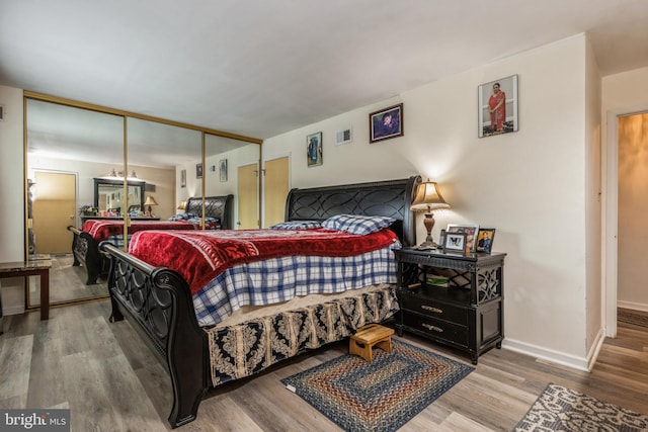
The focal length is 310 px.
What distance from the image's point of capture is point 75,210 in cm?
391

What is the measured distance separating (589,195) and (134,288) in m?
3.57

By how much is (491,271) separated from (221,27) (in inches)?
110

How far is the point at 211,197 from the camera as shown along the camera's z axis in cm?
496

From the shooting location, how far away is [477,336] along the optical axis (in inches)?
92.9

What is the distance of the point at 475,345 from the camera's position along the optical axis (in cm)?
235

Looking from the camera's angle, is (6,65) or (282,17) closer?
(282,17)

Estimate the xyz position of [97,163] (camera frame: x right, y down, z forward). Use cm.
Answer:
(-292, -68, 407)

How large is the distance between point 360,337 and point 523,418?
109 cm

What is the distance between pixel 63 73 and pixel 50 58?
332mm

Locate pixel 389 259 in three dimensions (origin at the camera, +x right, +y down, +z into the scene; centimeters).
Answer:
(61, 41, 295)

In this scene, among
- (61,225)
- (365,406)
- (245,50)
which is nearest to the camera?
(365,406)

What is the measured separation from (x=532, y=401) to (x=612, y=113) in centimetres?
272

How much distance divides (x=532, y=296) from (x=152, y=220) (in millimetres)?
4558

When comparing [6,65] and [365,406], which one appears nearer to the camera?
[365,406]

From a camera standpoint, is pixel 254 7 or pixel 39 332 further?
pixel 39 332

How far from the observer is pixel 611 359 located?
8.13ft

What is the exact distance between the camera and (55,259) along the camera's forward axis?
3812 millimetres

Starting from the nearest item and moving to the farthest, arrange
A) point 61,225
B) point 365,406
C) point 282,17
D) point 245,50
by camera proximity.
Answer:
point 365,406, point 282,17, point 245,50, point 61,225

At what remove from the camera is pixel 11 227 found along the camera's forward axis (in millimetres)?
3457

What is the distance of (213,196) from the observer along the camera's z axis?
498cm

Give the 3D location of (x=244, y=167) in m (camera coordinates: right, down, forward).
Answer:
(-1.38, -0.84, 5.45)

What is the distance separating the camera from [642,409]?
71.9 inches
